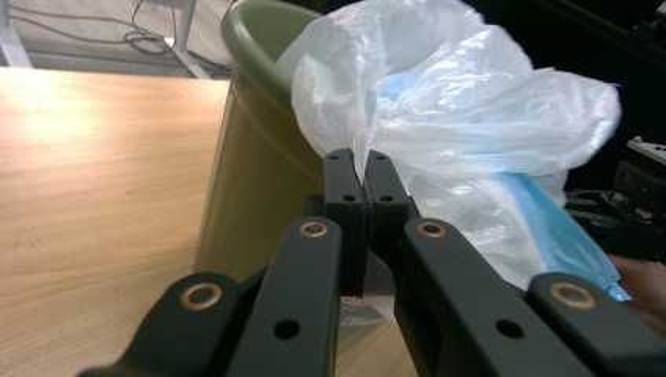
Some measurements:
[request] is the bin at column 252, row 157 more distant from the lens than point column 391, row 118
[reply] yes
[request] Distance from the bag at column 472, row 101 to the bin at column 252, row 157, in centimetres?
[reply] Just about 10.3 cm.
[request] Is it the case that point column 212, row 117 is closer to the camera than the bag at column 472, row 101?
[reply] no
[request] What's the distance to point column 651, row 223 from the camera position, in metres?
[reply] Maybe 0.279 m.
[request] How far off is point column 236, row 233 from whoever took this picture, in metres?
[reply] Its depth is about 0.193 m.
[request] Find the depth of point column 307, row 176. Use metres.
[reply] Its depth is about 0.153 m.
